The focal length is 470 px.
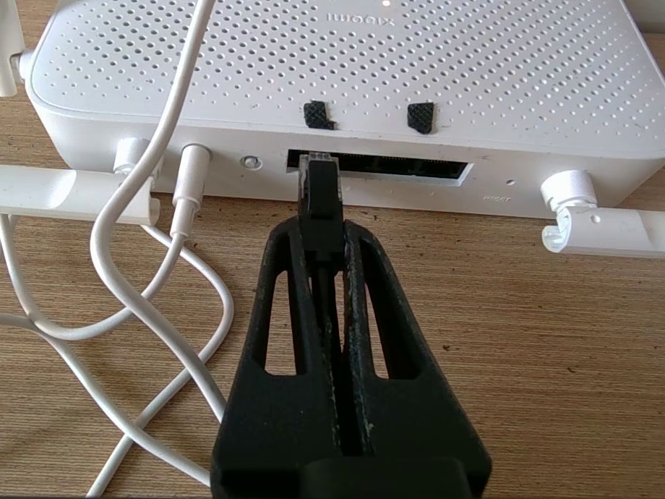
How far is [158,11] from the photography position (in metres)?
0.149

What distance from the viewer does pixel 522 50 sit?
0.162 m

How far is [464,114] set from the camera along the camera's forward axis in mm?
144

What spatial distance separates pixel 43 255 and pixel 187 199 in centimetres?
5.3

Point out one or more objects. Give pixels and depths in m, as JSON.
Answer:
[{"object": "router", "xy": [361, 61], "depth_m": 0.149}]

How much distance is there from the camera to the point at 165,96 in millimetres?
132

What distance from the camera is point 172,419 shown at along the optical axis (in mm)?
121

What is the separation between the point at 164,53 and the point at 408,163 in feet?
0.271

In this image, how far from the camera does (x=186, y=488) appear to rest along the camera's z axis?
0.115 meters

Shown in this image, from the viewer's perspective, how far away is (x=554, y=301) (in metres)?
0.154

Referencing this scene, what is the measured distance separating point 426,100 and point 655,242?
0.250ft

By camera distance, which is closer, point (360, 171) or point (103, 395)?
point (103, 395)

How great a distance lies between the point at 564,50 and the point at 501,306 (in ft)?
0.288

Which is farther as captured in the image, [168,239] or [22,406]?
[168,239]

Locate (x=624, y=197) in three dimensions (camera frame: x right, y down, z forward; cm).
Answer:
(9.6, -1.7, 16.7)

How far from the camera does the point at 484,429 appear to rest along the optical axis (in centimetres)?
13.2

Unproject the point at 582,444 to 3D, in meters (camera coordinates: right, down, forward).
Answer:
(0.067, 0.053, 0.133)

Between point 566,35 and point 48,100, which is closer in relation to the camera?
point 48,100
